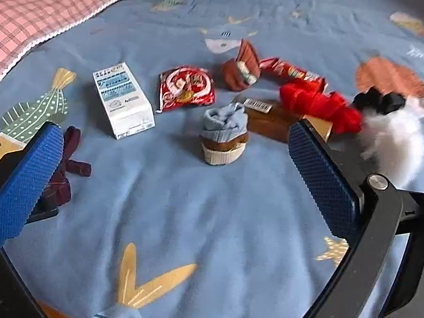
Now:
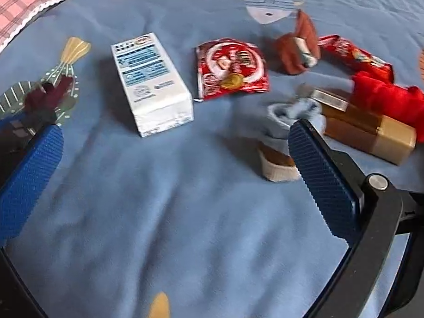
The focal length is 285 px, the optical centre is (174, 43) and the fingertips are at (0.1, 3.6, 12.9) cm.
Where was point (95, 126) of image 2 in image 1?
[81, 133]
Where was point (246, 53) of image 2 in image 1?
[198, 76]
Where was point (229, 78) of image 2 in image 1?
[183, 94]
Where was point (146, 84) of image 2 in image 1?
[118, 99]
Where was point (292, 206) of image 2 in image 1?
[227, 181]
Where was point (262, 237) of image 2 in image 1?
[204, 202]
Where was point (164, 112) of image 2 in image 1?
[132, 119]
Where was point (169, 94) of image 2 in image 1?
[135, 105]
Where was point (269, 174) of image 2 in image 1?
[209, 158]
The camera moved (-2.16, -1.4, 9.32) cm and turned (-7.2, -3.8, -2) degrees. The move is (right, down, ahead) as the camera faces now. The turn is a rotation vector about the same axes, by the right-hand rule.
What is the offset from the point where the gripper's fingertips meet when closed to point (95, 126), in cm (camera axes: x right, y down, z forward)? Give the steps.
In image 1: (81, 133)
Lens distortion: too large to triangulate
Depth by eye ≈ 26.5 cm
Right of the camera ≈ -7.8 cm
Down from the camera ≈ 8.2 cm
Offset = (right, down, depth) - fingertips = (-7.8, 8.2, 26.5) - (0.1, 3.6, 12.9) = (-7.9, 4.6, 13.6) cm
Is that point where the fingertips would close? no
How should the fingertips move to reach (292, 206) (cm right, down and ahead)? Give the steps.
In image 1: (227, 181)
Lens distortion: too large to triangulate
Depth by eye ≈ 17.0 cm
Right of the camera ≈ 8.7 cm
Down from the camera ≈ 11.9 cm
Offset = (right, down, depth) - fingertips = (8.7, 11.9, 17.0) - (0.1, 3.6, 12.9) = (8.6, 8.3, 4.1) cm
Is that point where the fingertips would close? no
